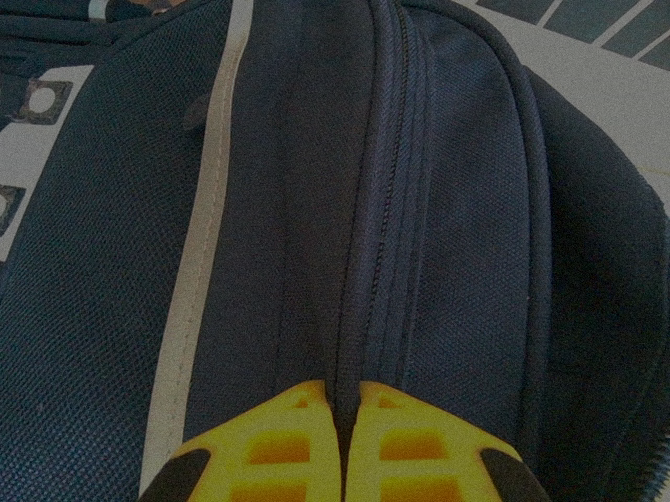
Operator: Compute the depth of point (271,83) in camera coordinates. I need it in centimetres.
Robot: Estimated at 14 centimeters.
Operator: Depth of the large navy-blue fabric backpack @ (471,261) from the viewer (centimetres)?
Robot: Estimated at 12 centimeters.
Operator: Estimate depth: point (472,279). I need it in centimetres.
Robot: About 11 centimeters.
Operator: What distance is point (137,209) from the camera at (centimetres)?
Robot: Approximately 14 centimeters.
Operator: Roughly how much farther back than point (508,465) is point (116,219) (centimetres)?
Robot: Estimated 8 centimeters.
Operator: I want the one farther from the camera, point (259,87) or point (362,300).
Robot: The more distant is point (259,87).
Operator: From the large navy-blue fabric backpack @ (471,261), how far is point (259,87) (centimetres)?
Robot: I get 9 centimeters.
